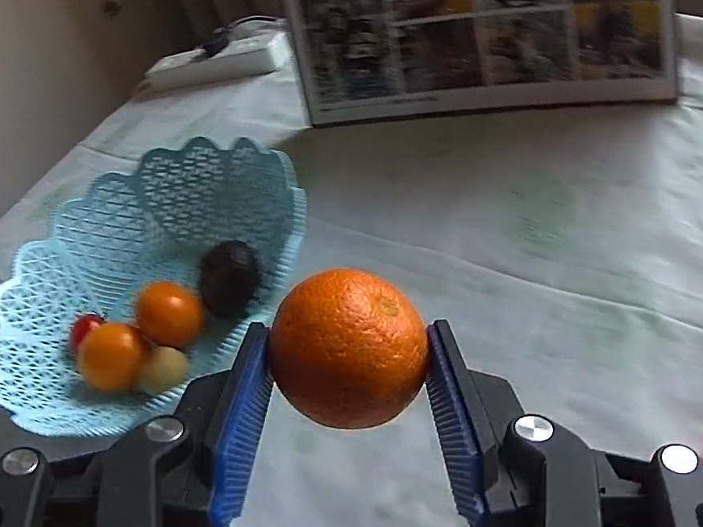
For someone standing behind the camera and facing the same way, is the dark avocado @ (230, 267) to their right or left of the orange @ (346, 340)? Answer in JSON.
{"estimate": "left"}

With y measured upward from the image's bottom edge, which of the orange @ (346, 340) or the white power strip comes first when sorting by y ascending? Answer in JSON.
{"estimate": "the orange"}

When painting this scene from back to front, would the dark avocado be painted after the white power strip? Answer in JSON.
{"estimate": "yes"}

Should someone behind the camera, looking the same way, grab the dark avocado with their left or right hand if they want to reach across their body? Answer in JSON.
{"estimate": "right"}

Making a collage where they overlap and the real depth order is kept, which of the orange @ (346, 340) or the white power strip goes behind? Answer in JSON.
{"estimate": "the white power strip"}

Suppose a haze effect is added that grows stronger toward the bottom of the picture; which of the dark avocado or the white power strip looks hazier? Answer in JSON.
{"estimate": "the dark avocado"}

